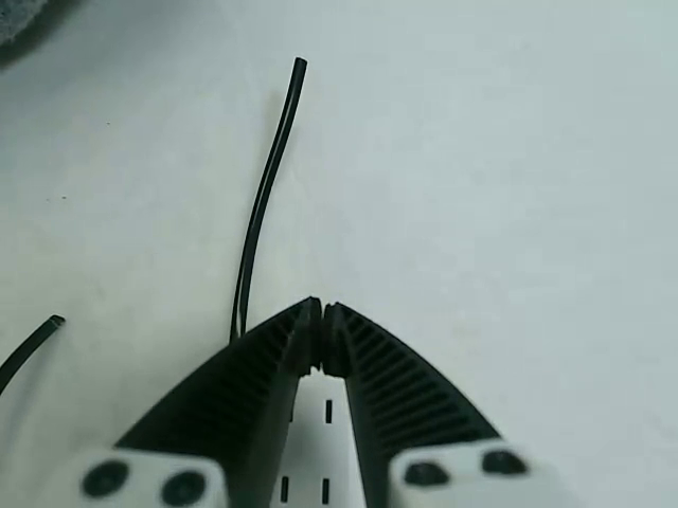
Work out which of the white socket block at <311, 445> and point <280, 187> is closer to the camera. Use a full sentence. Depth-wise, of the white socket block at <311, 445> and point <280, 187>, the nearer is the white socket block at <311, 445>.
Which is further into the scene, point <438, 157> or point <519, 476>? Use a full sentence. Between point <438, 157> and point <519, 476>, the one lying at greater depth is point <438, 157>.
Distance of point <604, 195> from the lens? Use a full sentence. The distance between the camera and point <604, 195> comes out to 19.1 cm.
